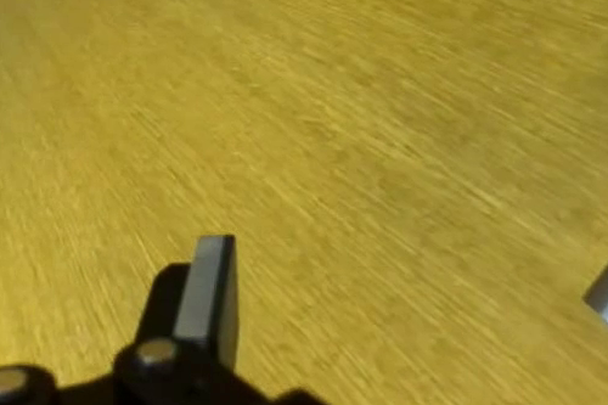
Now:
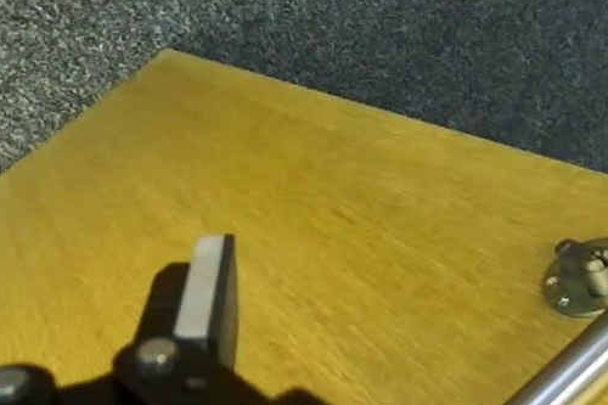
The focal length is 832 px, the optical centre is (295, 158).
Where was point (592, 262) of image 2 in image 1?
out of view
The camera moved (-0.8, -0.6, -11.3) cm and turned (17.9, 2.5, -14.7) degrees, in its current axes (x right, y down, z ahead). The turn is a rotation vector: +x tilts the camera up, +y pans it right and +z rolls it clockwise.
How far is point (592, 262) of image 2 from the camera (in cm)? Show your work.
In image 1: out of view, so can't triangulate
Depth by eye ≈ 34.5 cm
